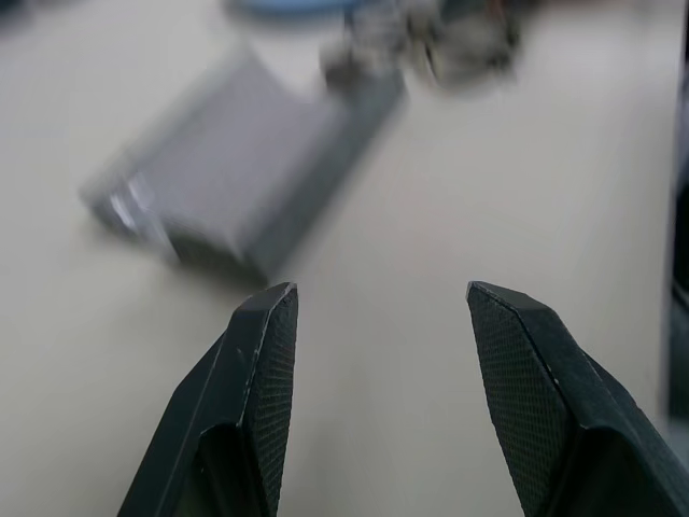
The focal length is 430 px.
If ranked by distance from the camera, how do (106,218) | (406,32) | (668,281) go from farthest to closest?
1. (406,32)
2. (106,218)
3. (668,281)

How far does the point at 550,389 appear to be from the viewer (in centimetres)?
6.3

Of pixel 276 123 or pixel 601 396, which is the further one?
pixel 276 123

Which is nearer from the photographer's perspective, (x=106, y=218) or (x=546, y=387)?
(x=546, y=387)

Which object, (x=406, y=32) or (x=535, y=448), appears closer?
(x=535, y=448)

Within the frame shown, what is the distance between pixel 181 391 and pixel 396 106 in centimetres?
24.3

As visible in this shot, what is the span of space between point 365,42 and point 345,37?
0.020m

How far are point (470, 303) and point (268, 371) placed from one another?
0.174ft

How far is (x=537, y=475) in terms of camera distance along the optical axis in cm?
6.8

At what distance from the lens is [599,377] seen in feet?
0.208

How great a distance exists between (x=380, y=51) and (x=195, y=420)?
12.27 inches

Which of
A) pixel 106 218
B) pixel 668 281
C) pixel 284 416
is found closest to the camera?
pixel 284 416

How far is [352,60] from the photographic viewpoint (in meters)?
0.311

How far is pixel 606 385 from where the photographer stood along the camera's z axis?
0.208 feet

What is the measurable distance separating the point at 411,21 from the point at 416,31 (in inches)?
0.67

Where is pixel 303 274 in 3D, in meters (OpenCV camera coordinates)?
(-0.019, 0.006, 0.197)

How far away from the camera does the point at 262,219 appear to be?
0.201 metres

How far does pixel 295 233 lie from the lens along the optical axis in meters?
0.209

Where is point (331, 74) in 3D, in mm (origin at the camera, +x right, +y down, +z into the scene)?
(-10, -132, 304)

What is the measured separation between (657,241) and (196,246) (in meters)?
0.206

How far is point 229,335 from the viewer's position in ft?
0.240

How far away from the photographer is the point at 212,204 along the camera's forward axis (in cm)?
23.4

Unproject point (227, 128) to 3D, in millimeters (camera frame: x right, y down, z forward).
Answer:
(-77, -87, 281)
